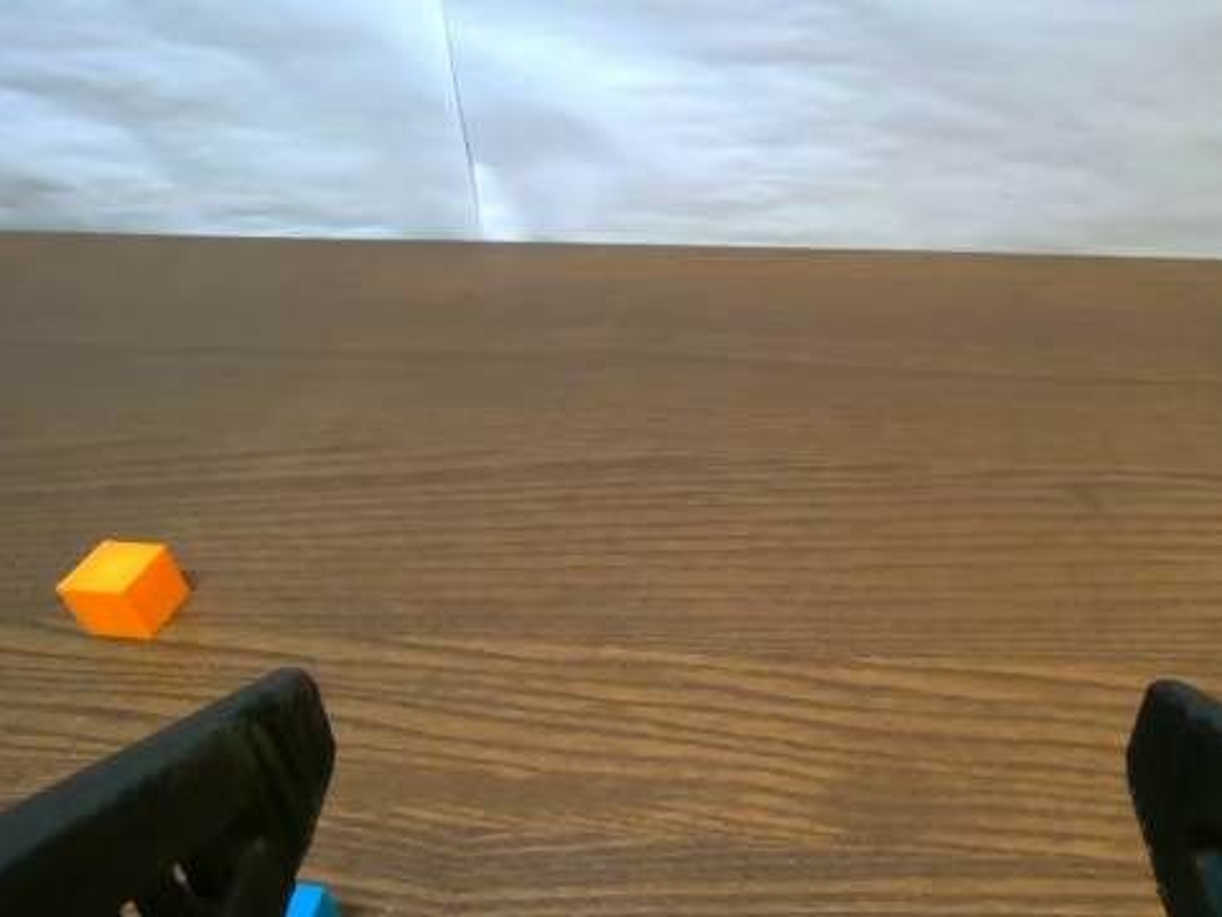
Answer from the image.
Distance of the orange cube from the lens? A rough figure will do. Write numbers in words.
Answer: Thirty-one centimetres
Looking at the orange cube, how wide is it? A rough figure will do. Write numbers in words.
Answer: Four centimetres
